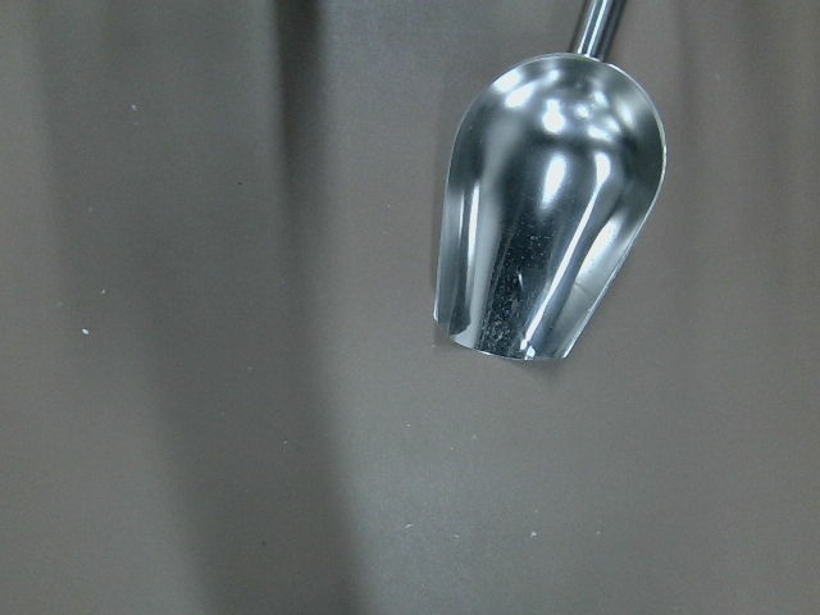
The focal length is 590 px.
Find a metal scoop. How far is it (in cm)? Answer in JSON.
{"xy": [551, 212], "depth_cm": 28.2}
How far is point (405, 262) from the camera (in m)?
0.311
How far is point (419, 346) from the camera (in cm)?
31.4
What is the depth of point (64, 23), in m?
0.296
